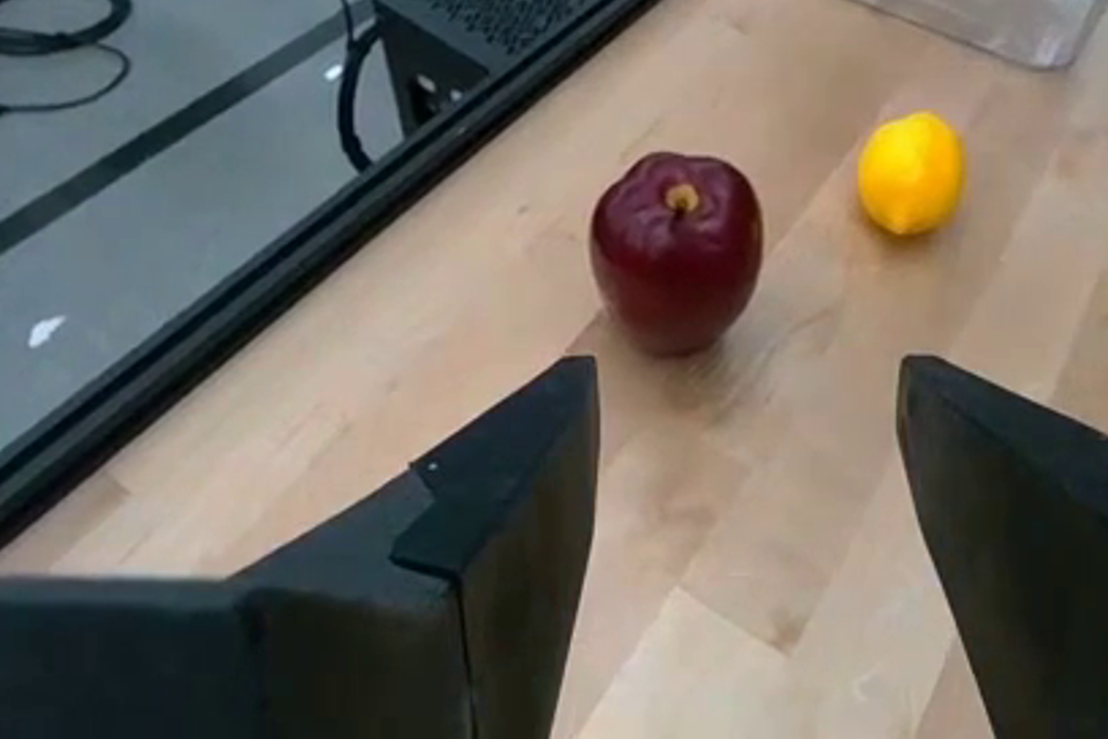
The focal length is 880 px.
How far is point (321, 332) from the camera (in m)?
0.38
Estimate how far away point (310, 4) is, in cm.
196.5
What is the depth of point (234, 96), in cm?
174.3
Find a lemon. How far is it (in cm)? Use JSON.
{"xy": [908, 172], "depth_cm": 41.4}
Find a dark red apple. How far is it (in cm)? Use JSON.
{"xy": [674, 251], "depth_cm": 32.9}
